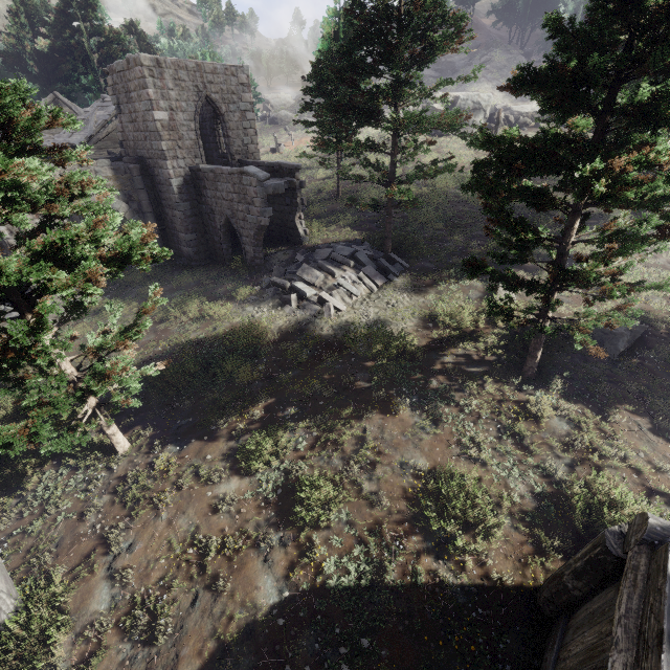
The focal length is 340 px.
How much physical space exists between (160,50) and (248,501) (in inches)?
2868

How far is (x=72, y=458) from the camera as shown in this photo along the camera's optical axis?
10.1 metres

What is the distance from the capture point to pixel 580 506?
7219 millimetres

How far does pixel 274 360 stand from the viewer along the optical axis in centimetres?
1188

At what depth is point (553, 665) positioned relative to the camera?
4.84 m

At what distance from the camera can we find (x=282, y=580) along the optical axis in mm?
6586

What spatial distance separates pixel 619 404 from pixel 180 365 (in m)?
14.0

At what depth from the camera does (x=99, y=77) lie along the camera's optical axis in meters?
40.1

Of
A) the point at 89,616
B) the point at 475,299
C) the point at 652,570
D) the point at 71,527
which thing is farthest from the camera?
the point at 475,299

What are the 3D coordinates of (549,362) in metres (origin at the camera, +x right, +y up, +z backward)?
(6.63, -0.86, -10.37)

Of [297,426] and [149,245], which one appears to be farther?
[297,426]

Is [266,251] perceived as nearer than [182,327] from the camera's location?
No

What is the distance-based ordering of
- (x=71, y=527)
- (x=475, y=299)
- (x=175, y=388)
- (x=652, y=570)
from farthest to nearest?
(x=475, y=299)
(x=175, y=388)
(x=71, y=527)
(x=652, y=570)

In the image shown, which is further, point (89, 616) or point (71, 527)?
point (71, 527)

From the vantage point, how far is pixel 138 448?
32.5 feet

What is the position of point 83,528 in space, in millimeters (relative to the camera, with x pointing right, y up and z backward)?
(-6177, -4739, -8219)

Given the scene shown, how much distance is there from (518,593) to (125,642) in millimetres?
7429

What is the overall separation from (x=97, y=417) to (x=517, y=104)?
63235 millimetres

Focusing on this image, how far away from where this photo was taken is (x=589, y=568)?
4672 millimetres

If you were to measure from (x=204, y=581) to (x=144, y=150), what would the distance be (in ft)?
66.2

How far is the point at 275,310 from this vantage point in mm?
14641

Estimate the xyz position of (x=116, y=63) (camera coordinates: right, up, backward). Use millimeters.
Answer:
(-10578, 13165, -16234)

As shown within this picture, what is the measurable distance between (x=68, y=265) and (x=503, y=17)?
274 feet
